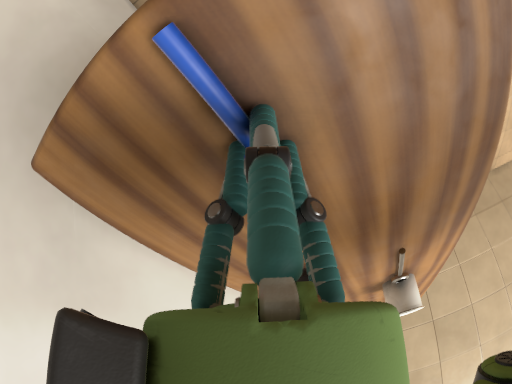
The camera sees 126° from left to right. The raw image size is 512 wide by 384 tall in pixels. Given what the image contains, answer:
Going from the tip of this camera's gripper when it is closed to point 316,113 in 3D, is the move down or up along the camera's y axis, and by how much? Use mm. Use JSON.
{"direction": "up", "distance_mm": 20}

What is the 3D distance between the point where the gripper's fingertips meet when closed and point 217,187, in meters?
0.06

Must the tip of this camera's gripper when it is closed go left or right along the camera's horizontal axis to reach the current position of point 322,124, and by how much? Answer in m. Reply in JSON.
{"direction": "right", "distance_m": 0.035}

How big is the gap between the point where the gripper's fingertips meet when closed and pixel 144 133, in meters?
0.07

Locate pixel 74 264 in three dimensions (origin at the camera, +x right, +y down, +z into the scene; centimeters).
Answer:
(-28.3, 11.3, 27.4)

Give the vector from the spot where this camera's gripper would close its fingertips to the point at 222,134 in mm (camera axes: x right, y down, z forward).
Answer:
(-24, -10, 6)

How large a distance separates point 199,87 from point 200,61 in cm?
1.2

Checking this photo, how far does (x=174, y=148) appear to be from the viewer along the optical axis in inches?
5.56

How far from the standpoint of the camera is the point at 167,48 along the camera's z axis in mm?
82

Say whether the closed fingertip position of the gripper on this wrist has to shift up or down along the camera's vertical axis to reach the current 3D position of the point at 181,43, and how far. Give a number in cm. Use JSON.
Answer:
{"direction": "up", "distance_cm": 4.0}

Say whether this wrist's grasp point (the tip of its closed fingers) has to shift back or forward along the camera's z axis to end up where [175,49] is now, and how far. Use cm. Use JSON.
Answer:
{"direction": "back", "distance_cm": 4.6}

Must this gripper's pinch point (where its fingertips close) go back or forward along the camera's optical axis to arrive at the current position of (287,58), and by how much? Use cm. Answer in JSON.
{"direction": "back", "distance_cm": 3.0}

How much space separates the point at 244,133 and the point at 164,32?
6.5 centimetres

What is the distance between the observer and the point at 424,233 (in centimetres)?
24.4

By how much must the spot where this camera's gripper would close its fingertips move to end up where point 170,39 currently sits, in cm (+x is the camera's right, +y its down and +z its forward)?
(-4.0, -4.0, -5.0)

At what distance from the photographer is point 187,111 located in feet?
0.40

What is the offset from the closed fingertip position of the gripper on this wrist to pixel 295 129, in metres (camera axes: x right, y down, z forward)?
(0.019, -0.013, 0.003)

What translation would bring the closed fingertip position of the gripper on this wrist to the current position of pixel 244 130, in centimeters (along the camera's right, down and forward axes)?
(-1.0, -0.8, -1.0)

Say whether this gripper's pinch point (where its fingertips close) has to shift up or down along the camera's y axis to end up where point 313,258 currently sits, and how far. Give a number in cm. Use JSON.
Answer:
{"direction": "down", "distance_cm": 5.3}
